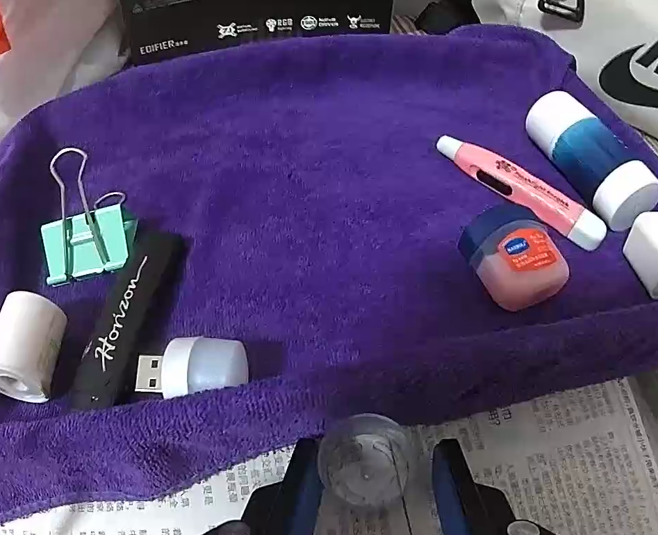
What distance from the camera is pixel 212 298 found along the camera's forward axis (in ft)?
0.50

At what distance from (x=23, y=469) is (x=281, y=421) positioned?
0.08 m

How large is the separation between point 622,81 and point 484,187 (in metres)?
0.16

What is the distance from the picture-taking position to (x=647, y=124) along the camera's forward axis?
0.24 meters

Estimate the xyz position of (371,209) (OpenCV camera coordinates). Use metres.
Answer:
(0.017, -0.025, 0.179)

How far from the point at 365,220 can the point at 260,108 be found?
0.11 meters

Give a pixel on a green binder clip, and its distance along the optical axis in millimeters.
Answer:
(85,243), 158 millimeters

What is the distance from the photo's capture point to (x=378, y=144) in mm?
209

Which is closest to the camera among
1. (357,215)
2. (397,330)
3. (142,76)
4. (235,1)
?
(397,330)

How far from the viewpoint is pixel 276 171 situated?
0.20m

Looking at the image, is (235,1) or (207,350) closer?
(207,350)

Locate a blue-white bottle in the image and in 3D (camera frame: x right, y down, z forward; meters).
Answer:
(593, 159), at (0.120, -0.056, 0.169)

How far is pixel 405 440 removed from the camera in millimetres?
112

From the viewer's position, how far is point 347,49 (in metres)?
0.23

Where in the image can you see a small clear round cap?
(363, 469)

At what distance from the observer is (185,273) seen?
0.16 m

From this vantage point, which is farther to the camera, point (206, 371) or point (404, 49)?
point (404, 49)

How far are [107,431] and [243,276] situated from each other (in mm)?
79

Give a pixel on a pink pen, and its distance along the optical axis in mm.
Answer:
[516,190], 176 mm

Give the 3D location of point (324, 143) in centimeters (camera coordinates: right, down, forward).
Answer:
(-0.3, -6.3, 21.0)

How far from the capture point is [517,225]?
14.5 centimetres

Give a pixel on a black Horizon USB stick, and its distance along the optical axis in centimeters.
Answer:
[127, 319], 13.5 centimeters

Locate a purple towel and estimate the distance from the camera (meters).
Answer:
[280,194], 0.186 meters
